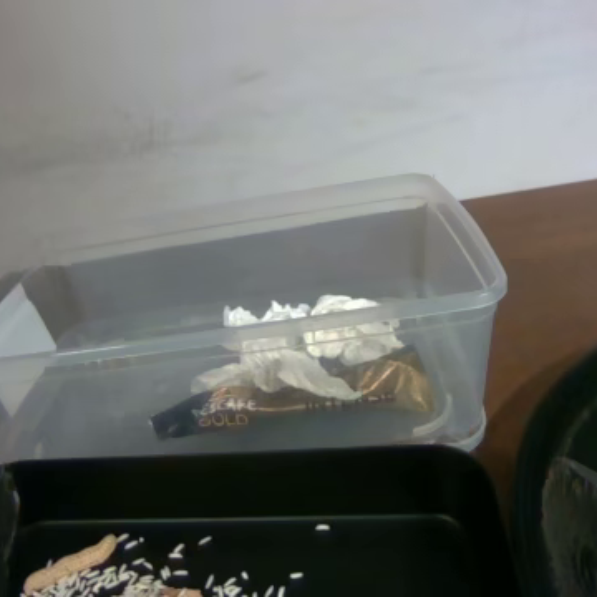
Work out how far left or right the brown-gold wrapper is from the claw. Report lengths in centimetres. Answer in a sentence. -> The side offset from the fingertips to the brown-gold wrapper works out to 6.1 cm to the right.
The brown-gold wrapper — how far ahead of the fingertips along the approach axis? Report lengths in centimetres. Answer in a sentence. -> Counting only the direction the gripper points, the brown-gold wrapper is ahead of the jaw tips by 18.2 cm.
